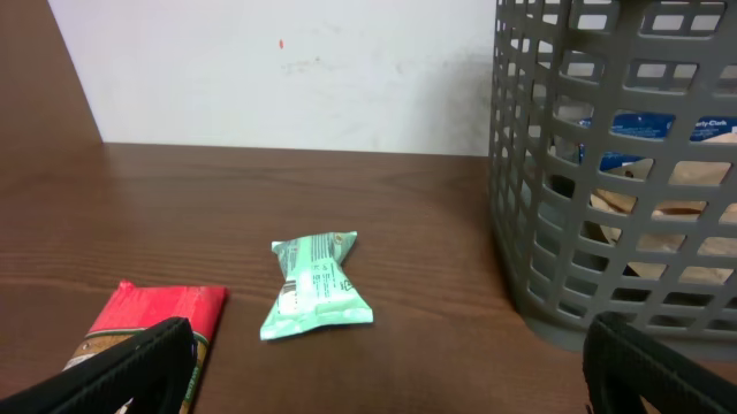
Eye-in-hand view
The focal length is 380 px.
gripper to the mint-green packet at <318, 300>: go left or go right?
left
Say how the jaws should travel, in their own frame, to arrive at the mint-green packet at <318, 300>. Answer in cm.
left: 4.1 cm, down: 12.5 cm, forward: 16.4 cm
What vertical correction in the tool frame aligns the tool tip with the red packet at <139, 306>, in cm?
down: 13.0 cm
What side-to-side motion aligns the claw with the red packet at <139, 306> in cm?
left: 18.5 cm
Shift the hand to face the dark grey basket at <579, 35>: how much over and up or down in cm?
right: 10.2 cm, up: 6.8 cm
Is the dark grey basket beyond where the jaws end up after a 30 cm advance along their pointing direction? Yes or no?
no
